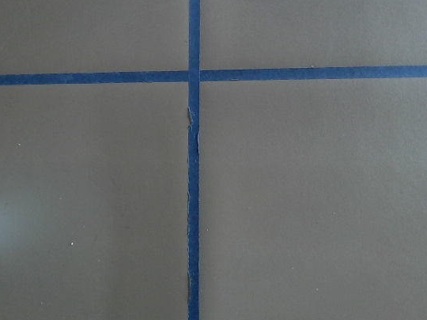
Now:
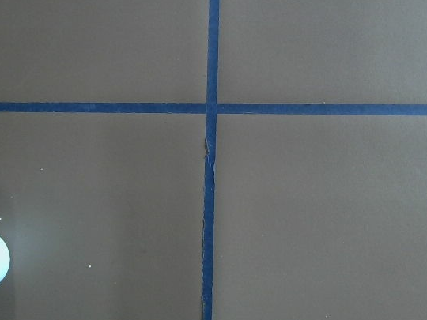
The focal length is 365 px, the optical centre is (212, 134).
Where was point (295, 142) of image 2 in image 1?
[282, 109]
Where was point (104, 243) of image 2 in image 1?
[86, 220]
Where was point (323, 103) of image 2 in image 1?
[311, 67]
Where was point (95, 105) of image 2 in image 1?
[72, 76]
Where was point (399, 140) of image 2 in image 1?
[392, 104]
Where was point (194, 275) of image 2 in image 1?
[180, 250]
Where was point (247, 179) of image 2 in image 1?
[233, 149]
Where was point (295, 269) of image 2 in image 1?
[284, 241]
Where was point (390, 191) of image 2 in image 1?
[382, 158]
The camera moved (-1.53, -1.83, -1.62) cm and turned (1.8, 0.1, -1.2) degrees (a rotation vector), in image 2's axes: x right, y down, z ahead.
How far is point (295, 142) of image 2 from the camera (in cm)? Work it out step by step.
In image 1: (282, 109)
Lens distortion: small
With the camera's turn undone = (282, 109) rotated by (-1.8, -0.1, 1.2) degrees = (282, 122)
Parallax in y = 122 - 142 = -20 px
Pixels from centre = 122 - 134 = -12 px
Depth = (focal length × move down - pixels from centre × move ahead) / parallax = (365 × (-1.83) - (-12) × (-1.62)) / (-20) = (-667.95 - 19.44) / (-20) = -687.39 / (-20) = 34.4 cm
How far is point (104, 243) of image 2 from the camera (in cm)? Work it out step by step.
In image 1: (86, 220)
Lens distortion: small
With the camera's turn undone = (86, 220) rotated by (-1.8, -0.1, 1.2) degrees = (82, 230)
Parallax in x = 82 - 104 = -22 px
Pixels from centre = 82 - 212 = -130 px
Depth = (focal length × move right - pixels from centre × move ahead) / parallax = (365 × (-1.53) - (-130) × (-1.62)) / (-22) = (-558.45 - 210.6) / (-22) = -769.05 / (-22) = 35.0 cm
